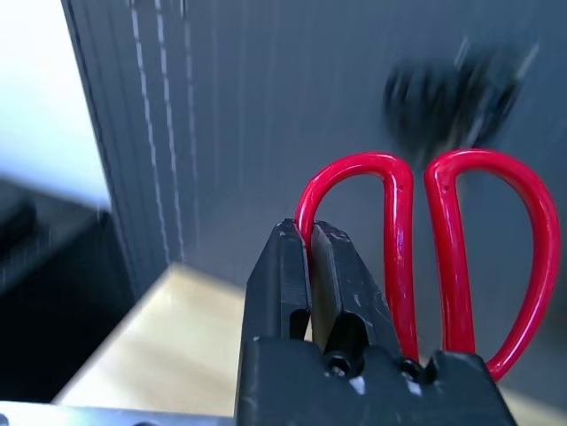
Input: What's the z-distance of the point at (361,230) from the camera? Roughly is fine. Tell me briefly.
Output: Along the camera's viewing axis, the point at (361,230) is 31 cm out.
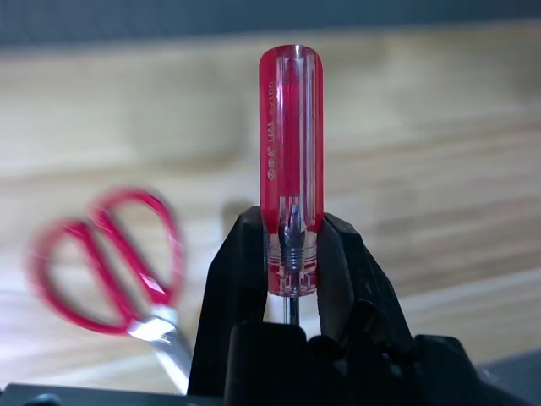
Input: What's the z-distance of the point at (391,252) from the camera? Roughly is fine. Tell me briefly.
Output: Along the camera's viewing axis, the point at (391,252) is 23 cm out.
